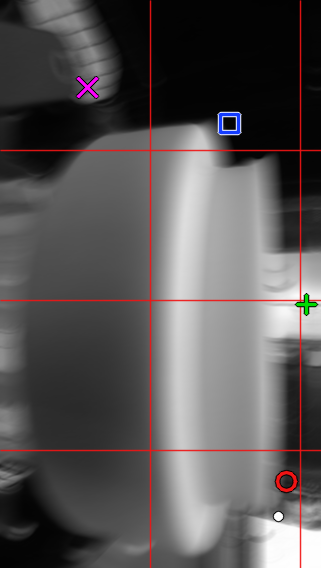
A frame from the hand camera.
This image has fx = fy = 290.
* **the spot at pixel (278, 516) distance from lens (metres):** 1.5
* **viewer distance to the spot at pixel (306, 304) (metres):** 3.0
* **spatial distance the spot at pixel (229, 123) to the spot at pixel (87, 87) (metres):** 1.0
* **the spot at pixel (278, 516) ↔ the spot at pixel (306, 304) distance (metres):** 2.1
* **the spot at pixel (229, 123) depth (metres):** 1.2
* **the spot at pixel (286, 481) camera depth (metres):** 1.5
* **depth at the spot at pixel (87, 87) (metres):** 0.4
